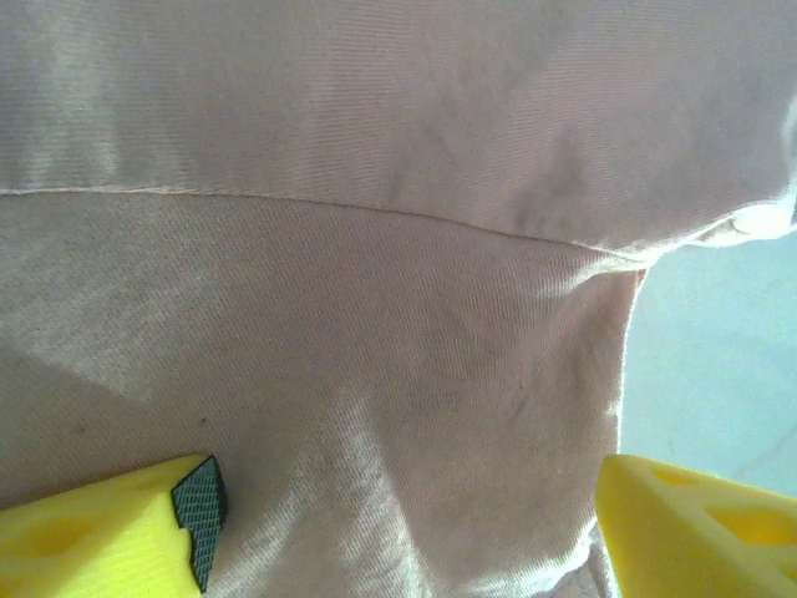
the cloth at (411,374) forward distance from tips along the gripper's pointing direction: 17 mm
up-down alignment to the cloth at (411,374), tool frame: Up by 13 mm
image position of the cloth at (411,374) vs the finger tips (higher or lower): Higher
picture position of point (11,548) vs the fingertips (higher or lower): Lower
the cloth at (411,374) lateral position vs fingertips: Right by 1 mm
